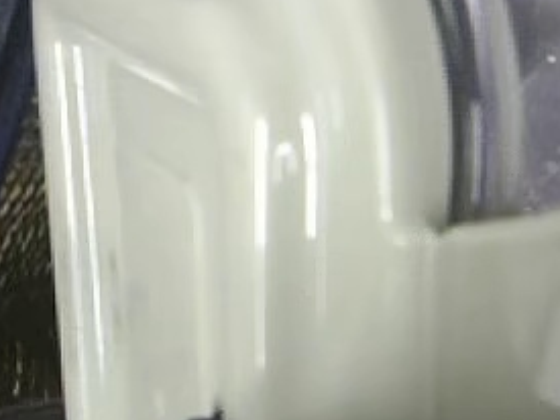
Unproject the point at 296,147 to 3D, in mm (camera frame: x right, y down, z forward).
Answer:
(2, -6, 95)

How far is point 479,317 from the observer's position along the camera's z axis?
0.091 meters

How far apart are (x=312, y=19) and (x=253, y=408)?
0.039m

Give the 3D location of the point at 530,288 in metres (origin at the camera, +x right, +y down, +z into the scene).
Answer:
(0.024, 0.007, 0.093)

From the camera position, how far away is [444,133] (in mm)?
89

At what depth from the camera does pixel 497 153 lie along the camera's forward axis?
0.091 metres

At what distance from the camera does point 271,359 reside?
9.9 cm

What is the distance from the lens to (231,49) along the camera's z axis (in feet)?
0.333

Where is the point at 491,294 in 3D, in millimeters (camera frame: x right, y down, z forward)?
(20, 8, 91)

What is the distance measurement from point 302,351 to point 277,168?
18 mm

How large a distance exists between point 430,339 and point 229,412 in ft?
0.089

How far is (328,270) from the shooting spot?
94 millimetres

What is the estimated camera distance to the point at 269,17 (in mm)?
99

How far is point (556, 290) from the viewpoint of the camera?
0.094 metres

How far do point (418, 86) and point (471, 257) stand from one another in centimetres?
1.6

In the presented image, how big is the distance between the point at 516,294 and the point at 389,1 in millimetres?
29

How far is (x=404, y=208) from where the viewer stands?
89mm
